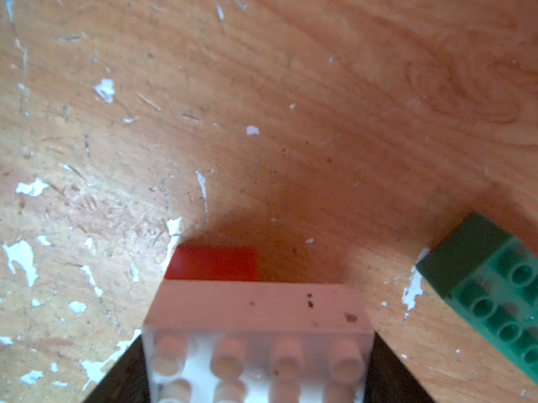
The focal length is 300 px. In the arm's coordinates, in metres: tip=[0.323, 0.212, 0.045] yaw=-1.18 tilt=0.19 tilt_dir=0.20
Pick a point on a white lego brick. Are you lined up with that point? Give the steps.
White lego brick: at (251, 348)
Going straight down, the gripper lands at: (261, 349)
Offset right in the picture ≈ -0.003 m
Offset up in the picture ≈ 0.012 m
Picture right, in the arm's axes = (cos(yaw), sin(yaw)) = (cos(-1.18), sin(-1.18)) = (0.381, -0.925)
Picture up, in the arm's axes = (-sin(yaw), cos(yaw)) = (0.925, 0.381)
Move = offset right × picture right + offset up × picture up = -0.003 × (0.381, -0.925) + 0.012 × (0.925, 0.381) = (0.010, 0.007) m
Target = tip + move = (0.323, 0.212) + (0.010, 0.007) = (0.333, 0.219) m
Distance to move = √(0.010² + 0.007²) = 0.012 m
Lined up (within 0.02 m)? 0.012 < 0.02, so yes
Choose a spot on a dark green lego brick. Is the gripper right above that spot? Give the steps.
Dark green lego brick: at (483, 272)
Going straight down, the gripper lands at: (261, 349)
Offset right in the picture ≈ 0.079 m
Offset up in the picture ≈ 0.016 m
Picture right, in the arm's axes = (cos(yaw), sin(yaw)) = (cos(-1.18), sin(-1.18)) = (0.381, -0.925)
Picture up, in the arm's axes = (-sin(yaw), cos(yaw)) = (0.925, 0.381)
Move = offset right × picture right + offset up × picture up = 0.079 × (0.381, -0.925) + 0.016 × (0.925, 0.381) = (0.045, -0.067) m
Target = tip + move = (0.323, 0.212) + (0.045, -0.067) = (0.368, 0.145) m
Distance to move = √(0.045² + (-0.067)²) = 0.081 m
Lined up (within 0.02 m)? 0.081 ≥ 0.02, so no
